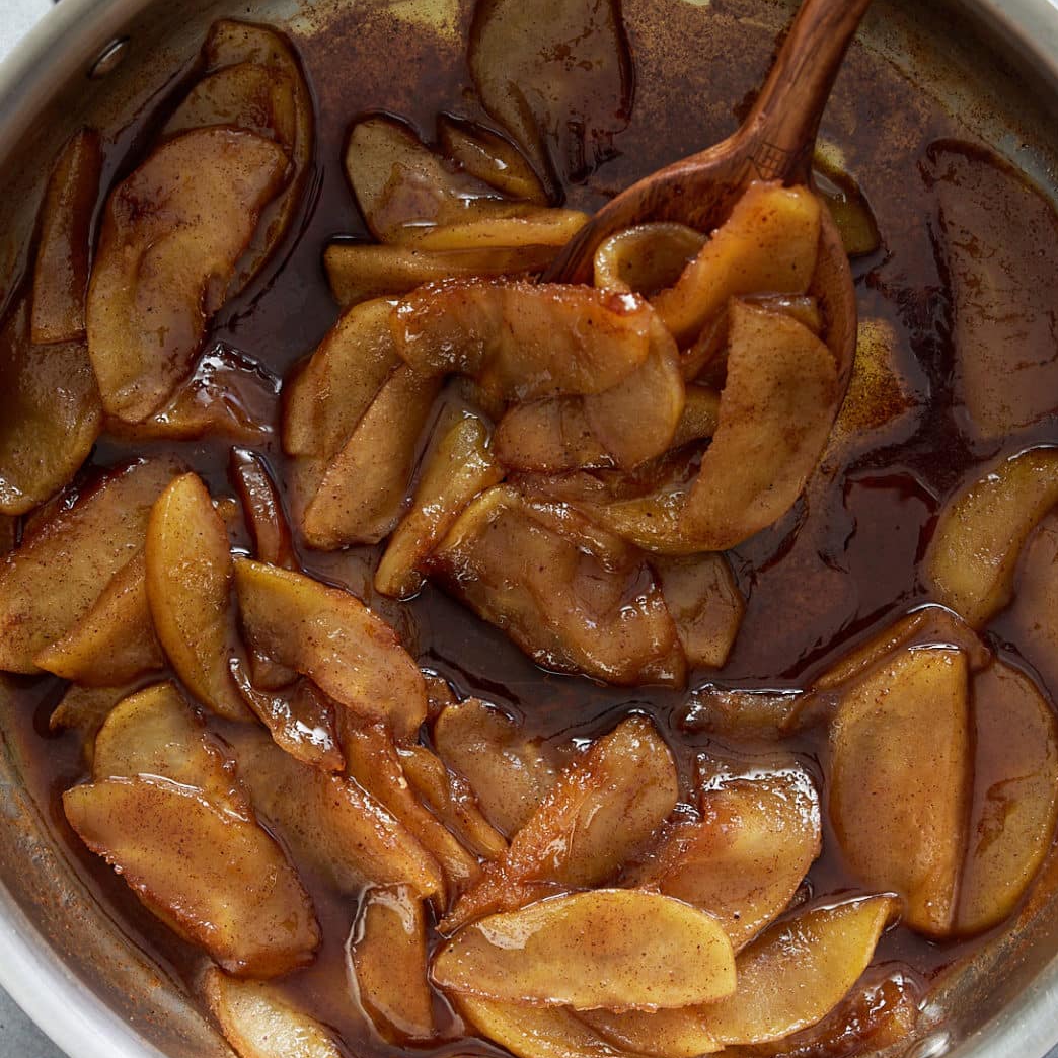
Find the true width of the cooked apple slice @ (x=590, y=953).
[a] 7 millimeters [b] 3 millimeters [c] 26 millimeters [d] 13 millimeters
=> c
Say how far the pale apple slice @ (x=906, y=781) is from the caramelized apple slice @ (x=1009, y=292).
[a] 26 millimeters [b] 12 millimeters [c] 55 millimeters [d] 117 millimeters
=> d
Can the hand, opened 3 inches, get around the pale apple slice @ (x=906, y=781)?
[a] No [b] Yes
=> b
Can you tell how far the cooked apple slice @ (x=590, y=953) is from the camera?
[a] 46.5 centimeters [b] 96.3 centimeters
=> a
